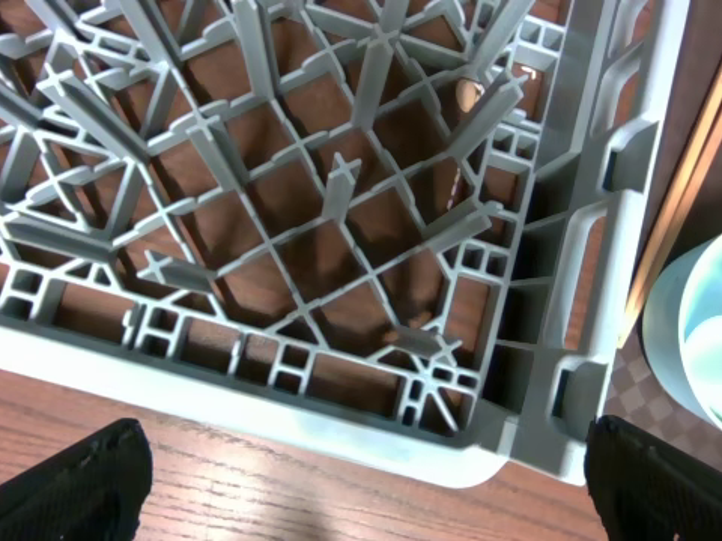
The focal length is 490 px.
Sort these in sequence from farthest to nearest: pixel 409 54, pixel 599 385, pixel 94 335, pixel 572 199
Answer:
pixel 409 54 > pixel 94 335 > pixel 572 199 > pixel 599 385

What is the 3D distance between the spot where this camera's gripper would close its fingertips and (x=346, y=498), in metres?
0.184

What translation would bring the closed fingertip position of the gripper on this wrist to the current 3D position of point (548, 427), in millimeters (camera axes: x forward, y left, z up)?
(91, -72, -26)

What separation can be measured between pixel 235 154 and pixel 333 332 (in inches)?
4.15

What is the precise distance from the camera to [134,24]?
0.220 meters

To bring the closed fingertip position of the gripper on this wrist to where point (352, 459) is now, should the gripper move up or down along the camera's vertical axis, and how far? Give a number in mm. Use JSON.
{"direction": "down", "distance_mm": 56}

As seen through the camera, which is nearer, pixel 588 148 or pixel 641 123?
pixel 641 123

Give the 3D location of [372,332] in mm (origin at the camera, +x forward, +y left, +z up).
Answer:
(265, -6, -34)

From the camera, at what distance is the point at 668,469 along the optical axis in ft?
0.234

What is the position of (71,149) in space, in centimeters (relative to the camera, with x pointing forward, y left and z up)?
(25.2, 15.0, 6.3)

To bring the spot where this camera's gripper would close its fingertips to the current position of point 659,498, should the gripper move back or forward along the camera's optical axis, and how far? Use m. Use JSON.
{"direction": "back", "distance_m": 0.022}

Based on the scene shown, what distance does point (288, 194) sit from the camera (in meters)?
0.268

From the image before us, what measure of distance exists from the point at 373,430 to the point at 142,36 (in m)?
0.216

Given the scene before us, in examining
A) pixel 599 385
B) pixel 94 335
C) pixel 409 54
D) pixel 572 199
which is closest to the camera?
pixel 599 385

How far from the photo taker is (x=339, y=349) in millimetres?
262

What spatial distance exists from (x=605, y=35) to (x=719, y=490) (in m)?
0.237

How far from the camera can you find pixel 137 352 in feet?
0.798

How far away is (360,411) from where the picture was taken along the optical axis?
0.256m

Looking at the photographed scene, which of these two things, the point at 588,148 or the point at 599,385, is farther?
the point at 588,148

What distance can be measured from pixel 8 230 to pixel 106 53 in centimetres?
13.1

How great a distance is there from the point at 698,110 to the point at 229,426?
0.324 meters

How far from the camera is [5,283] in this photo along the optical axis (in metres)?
0.239

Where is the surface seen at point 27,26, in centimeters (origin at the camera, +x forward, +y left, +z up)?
(26.3, 18.0, 13.2)

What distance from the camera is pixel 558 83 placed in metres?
0.269

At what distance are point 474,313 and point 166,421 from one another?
0.173m

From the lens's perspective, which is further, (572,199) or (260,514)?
(260,514)

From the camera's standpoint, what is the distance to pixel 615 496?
8.5cm
